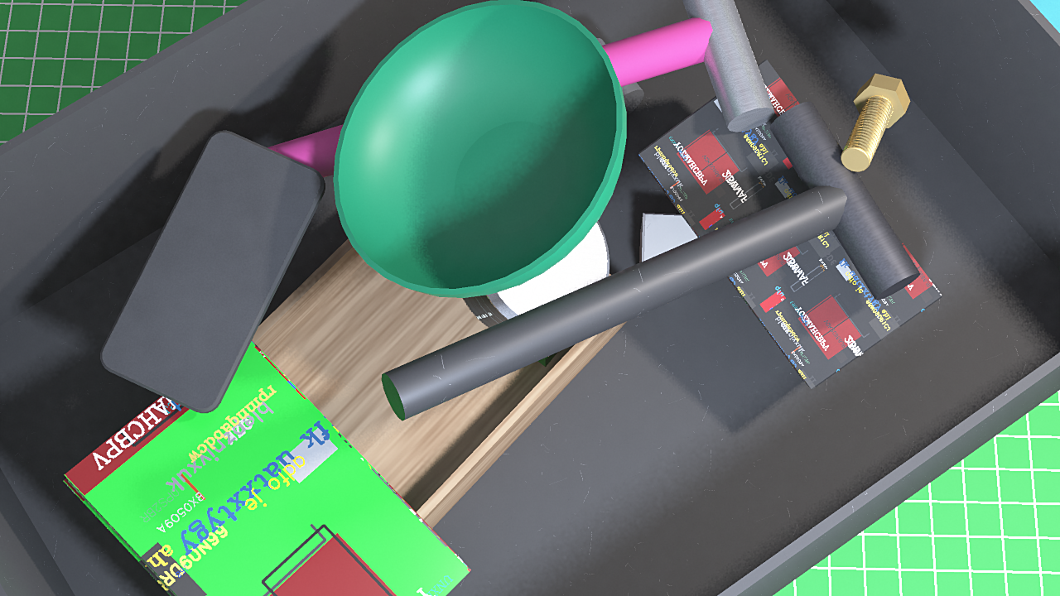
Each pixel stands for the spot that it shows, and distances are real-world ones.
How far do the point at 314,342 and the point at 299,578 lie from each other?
16.5 centimetres

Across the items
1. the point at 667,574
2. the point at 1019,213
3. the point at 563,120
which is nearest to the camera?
the point at 563,120

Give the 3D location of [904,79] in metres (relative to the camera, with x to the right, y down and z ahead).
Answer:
(0.235, -0.138, 0.997)

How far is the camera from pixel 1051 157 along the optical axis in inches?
35.37

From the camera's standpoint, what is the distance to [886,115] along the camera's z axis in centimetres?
85.6

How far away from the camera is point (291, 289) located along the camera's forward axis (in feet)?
3.173

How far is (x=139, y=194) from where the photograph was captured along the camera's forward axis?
93.3 cm

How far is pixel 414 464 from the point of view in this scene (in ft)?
3.037

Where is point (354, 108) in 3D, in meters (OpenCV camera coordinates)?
(-0.094, -0.101, 0.849)

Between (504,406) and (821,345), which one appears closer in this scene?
(821,345)

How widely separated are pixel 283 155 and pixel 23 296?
0.666 ft

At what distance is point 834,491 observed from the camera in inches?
36.21

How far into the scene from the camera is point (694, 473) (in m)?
0.925

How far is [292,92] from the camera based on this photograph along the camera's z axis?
0.943m

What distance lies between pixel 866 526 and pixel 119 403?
443 millimetres

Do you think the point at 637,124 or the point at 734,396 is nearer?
the point at 734,396

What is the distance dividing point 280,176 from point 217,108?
74 mm
